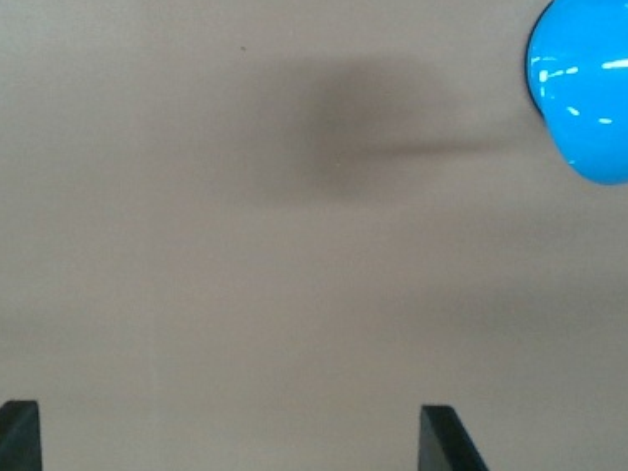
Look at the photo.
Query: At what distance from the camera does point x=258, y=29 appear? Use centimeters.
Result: About 52.8 cm.
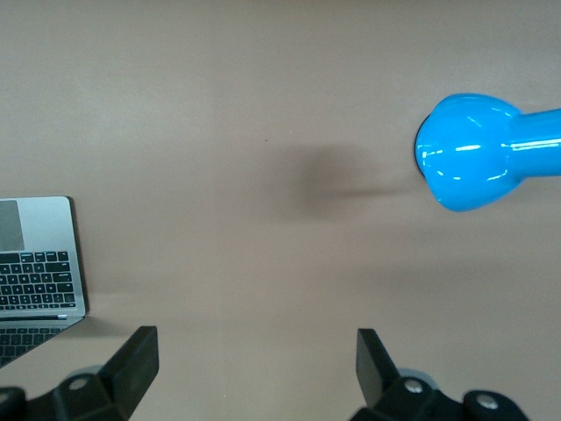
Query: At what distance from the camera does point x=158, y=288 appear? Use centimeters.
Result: About 58.4 cm.
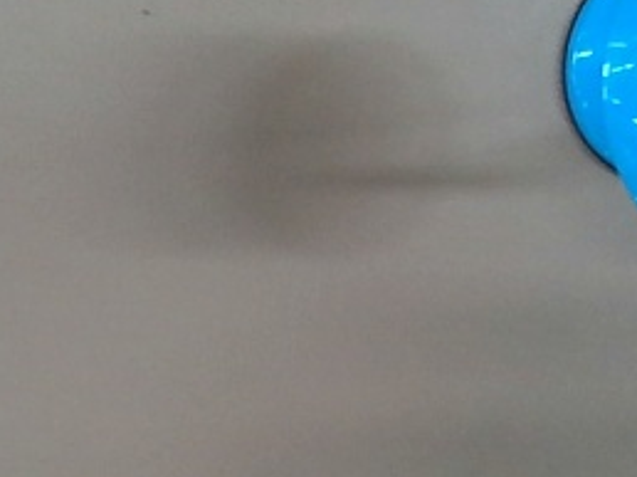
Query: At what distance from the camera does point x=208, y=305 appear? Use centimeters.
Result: About 56.8 cm.
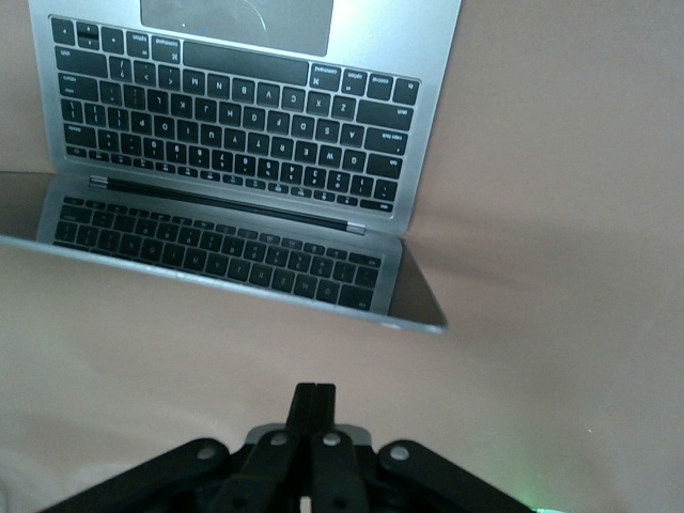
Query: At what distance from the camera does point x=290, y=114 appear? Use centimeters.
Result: About 31.1 cm.
